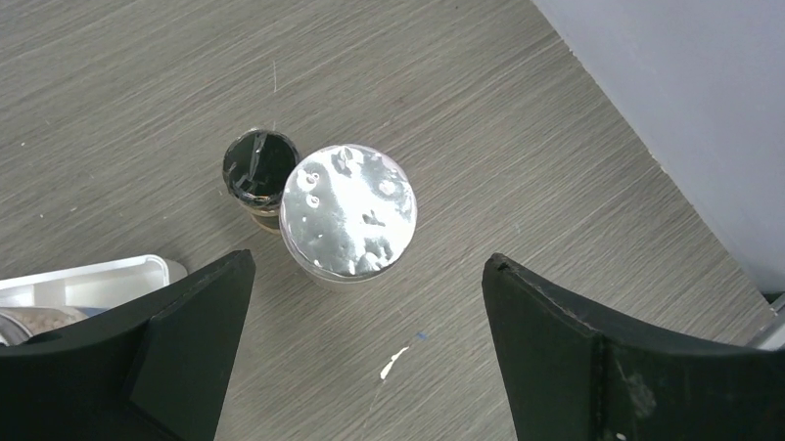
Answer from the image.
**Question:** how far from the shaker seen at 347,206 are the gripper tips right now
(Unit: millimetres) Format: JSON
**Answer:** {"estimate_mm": 31}

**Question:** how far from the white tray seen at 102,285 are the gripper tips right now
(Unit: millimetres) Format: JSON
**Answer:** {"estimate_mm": 230}

